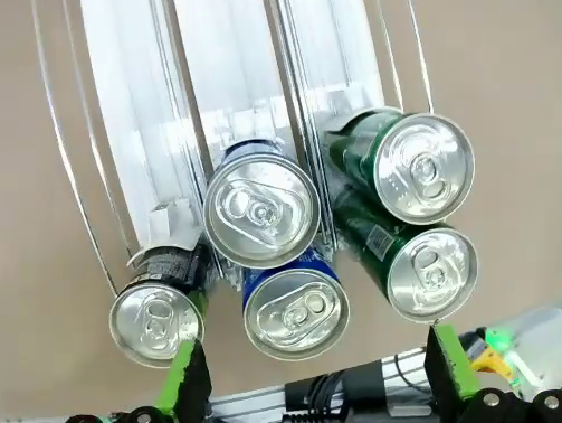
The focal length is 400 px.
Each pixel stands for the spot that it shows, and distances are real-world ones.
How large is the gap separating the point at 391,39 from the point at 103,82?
22.8 centimetres

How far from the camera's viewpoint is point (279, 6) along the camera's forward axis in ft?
0.925

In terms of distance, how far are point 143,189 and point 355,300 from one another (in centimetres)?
20.6

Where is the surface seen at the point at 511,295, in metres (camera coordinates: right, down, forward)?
(0.242, 0.085, 0.370)

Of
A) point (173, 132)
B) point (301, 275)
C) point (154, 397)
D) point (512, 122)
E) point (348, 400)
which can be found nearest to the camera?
point (301, 275)

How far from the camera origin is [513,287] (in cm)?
36.7

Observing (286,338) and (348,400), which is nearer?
(286,338)

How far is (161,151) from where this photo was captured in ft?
0.982

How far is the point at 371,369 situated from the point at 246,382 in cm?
23.9

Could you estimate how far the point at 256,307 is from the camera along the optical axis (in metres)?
0.187

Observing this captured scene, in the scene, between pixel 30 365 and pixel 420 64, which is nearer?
pixel 420 64

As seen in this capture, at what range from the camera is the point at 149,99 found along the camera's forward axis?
0.289 meters

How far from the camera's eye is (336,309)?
0.626 ft

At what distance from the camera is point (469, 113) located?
12.54 inches

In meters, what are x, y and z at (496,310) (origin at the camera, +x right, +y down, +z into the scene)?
(0.227, 0.101, 0.372)

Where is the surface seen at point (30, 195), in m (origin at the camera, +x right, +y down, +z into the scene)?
(-0.214, -0.018, 0.301)

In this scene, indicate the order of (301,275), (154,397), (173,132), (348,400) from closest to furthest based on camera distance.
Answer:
(301,275) < (173,132) < (154,397) < (348,400)

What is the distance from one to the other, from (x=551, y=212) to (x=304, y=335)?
31.6 cm

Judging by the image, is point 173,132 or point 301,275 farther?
point 173,132

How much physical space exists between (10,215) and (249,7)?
0.265m

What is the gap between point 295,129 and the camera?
0.304 m

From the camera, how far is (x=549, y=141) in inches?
13.05

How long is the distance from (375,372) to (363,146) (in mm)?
434
